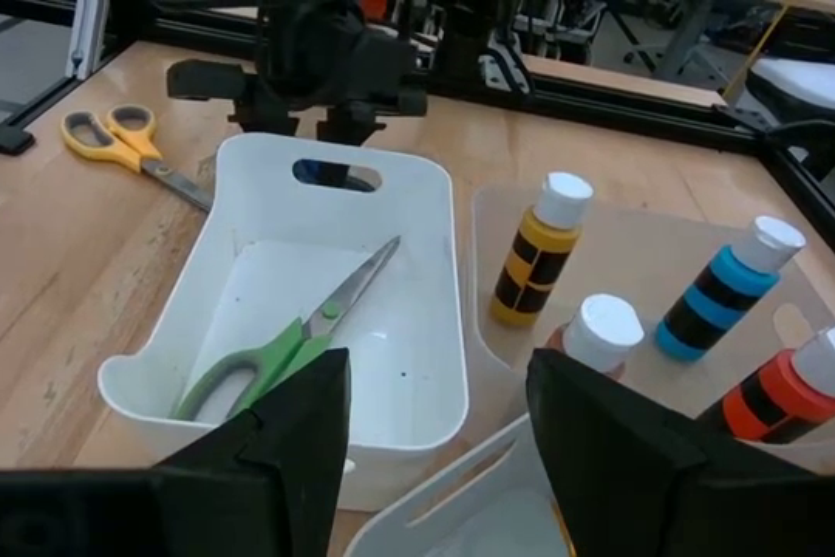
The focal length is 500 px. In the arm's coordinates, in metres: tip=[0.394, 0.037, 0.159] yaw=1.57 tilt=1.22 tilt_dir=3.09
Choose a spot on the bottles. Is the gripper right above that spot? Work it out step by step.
Bottles: pixel (736, 287)
Where the gripper would land: (393, 515)
Error right in the image ≈ 0.199 m
Error up in the image ≈ 0.142 m
Image right, in the arm's axes = (cos(yaw), sin(yaw)) = (cos(1.57), sin(1.57)) = (0.001, 1.000)
Image up, in the arm's axes = (-sin(yaw), cos(yaw)) = (-1.000, 0.001)
Move = error right × image right + error up × image up = 0.199 × (0.001, 1.000) + 0.142 × (-1.000, 0.001) = (-0.142, 0.199) m
Goal = tip + move = (0.394, 0.037) + (-0.142, 0.199) = (0.252, 0.236) m
Distance to move = √((-0.142)² + 0.199²) = 0.244 m
Lined up (within 0.02 m)? 0.244 ≥ 0.02, so no
